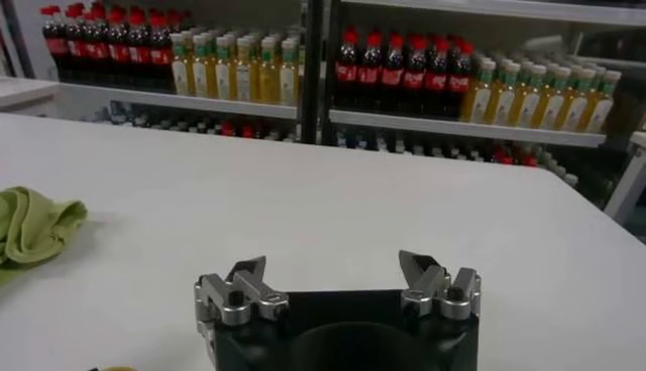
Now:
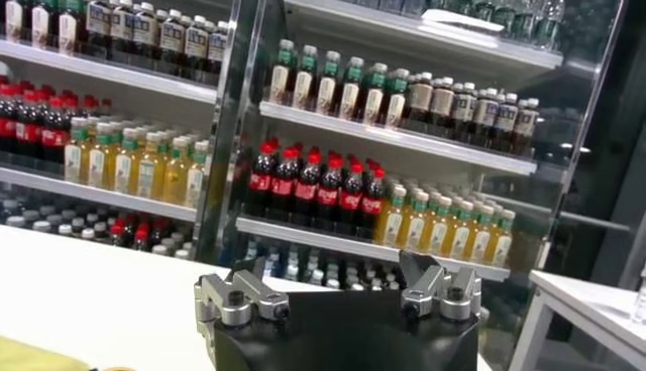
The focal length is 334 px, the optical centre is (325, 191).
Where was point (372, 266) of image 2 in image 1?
[456, 144]
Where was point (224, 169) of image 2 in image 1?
[316, 65]
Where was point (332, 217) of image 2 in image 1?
[419, 99]
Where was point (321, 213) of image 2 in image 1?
[408, 97]
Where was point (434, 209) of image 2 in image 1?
[525, 80]
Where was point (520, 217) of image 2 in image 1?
[625, 77]
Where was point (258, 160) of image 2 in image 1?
[343, 51]
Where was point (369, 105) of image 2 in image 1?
out of view
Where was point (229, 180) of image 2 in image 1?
[322, 75]
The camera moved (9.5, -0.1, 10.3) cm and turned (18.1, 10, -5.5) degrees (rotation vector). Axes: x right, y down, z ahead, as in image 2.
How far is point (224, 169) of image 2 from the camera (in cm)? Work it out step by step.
In image 1: (316, 65)
Lens distortion: small
With the camera's turn undone = (316, 65) rotated by (-18.1, -10, 5.5) degrees = (266, 172)
Parallax in x = 266 - 224 = 42 px
Pixels from centre = 266 - 325 = -59 px
Depth = (focal length · move right - pixels from centre · move ahead) / parallax = (334 · 9.5 - (-59) · 10.3) / 42 = (3173 - (-607.7)) / 42 = 3780.7 / 42 = 90.0 cm
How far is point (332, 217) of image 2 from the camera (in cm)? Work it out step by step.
In image 1: (419, 99)
Lens distortion: small
With the camera's turn undone = (419, 99) rotated by (-18.1, -10, 5.5) degrees = (359, 214)
Parallax in x = 359 - 332 = 27 px
Pixels from centre = 359 - 325 = 34 px
Depth = (focal length · move right - pixels from centre · move ahead) / parallax = (334 · 9.5 - 34 · 10.3) / 27 = (3173 - 350.2) / 27 = 2822.8 / 27 = 104.5 cm
